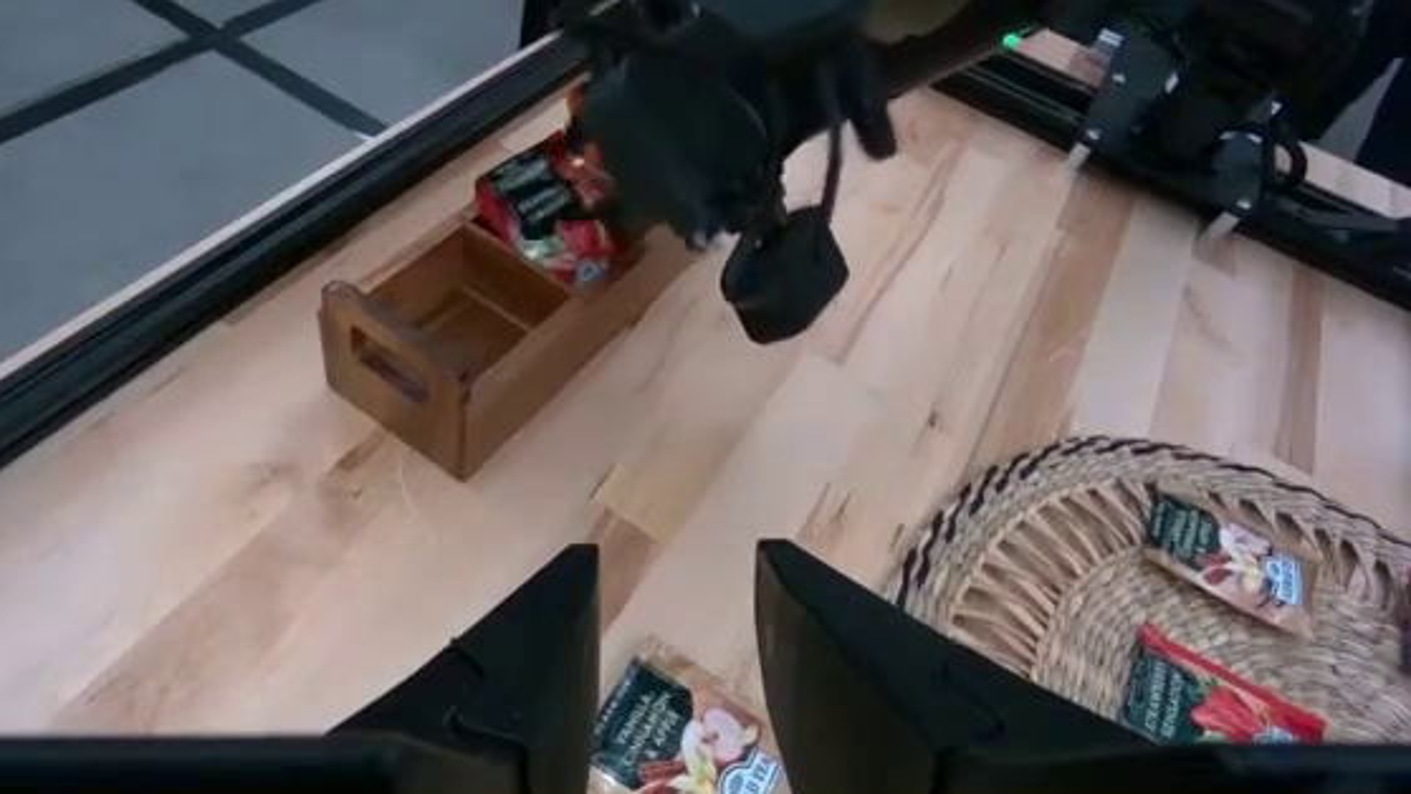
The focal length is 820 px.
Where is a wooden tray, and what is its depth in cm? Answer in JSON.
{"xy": [443, 357], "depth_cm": 29.7}
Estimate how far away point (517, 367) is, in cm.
31.6
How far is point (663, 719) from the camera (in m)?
0.283
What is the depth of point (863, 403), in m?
0.396
